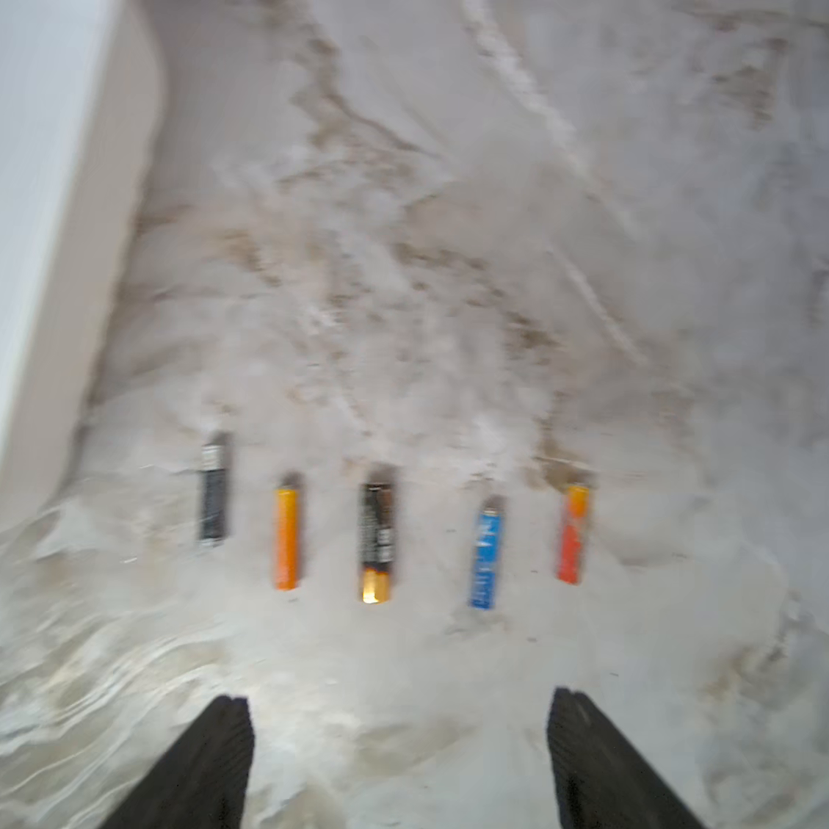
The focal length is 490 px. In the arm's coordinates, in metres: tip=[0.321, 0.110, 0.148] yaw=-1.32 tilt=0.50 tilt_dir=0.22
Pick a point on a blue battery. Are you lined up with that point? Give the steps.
Blue battery: at (488, 524)
Where the gripper would land: (399, 567)
Error right in the picture ≈ 0.040 m
Error up in the picture ≈ 0.020 m
Picture right, in the arm's axes = (cos(yaw), sin(yaw)) = (cos(-1.32), sin(-1.32)) = (0.248, -0.969)
Picture up, in the arm's axes = (-sin(yaw), cos(yaw)) = (0.969, 0.248)
Move = error right × picture right + error up × picture up = 0.040 × (0.248, -0.969) + 0.020 × (0.969, 0.248) = (0.029, -0.034) m
Target = tip + move = (0.321, 0.110) + (0.029, -0.034) = (0.350, 0.076) m
Distance to move = √(0.029² + (-0.034)²) = 0.045 m
Lined up (within 0.02 m)? 0.045 ≥ 0.02, so no
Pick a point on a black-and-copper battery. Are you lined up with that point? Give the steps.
Black-and-copper battery: at (376, 506)
Where the gripper would land: (399, 567)
Error right in the picture ≈ -0.011 m
Error up in the picture ≈ 0.027 m
Picture right, in the arm's axes = (cos(yaw), sin(yaw)) = (cos(-1.32), sin(-1.32)) = (0.248, -0.969)
Picture up, in the arm's axes = (-sin(yaw), cos(yaw)) = (0.969, 0.248)
Move = error right × picture right + error up × picture up = -0.011 × (0.248, -0.969) + 0.027 × (0.969, 0.248) = (0.023, 0.017) m
Target = tip + move = (0.321, 0.110) + (0.023, 0.017) = (0.344, 0.127) m
Distance to move = √(0.023² + 0.017²) = 0.029 m
Lined up (within 0.02 m)? 0.029 ≥ 0.02, so no
